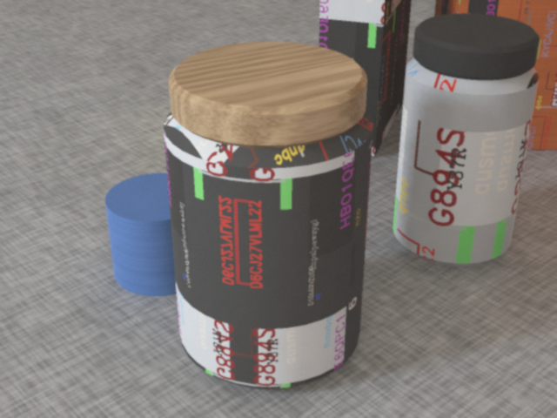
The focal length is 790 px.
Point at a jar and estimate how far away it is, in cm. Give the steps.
Pixel: (464, 137)
Edges: (440, 264), (482, 14)
Span in pixels = sqrt((482 - 440)**2 + (264 - 14)**2) = 254 px
True span ~ 12.2 cm
Depth = focal length * true span / span in pixels = 790 * 12.2 / 254 = 37.9 cm
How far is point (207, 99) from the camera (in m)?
0.265
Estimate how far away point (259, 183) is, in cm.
26.7
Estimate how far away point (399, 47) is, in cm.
53.0
